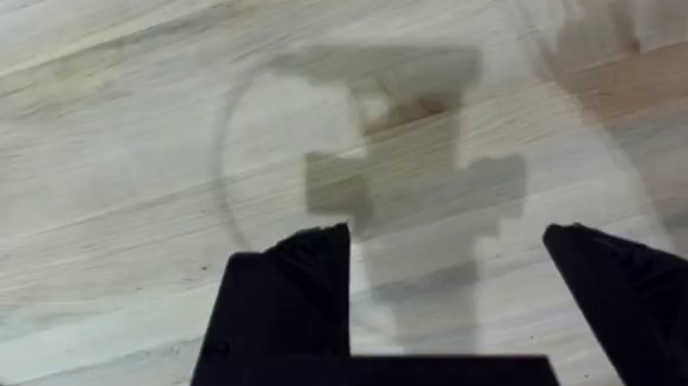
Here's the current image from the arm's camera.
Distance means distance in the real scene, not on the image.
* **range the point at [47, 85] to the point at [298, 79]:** 22.0 cm.
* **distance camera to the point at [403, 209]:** 39.0 cm.
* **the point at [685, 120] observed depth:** 36.6 cm.
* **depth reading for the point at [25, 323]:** 42.7 cm.
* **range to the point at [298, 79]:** 37.3 cm.
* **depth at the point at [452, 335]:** 41.1 cm.
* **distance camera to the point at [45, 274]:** 41.6 cm.
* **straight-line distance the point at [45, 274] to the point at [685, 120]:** 59.3 cm.
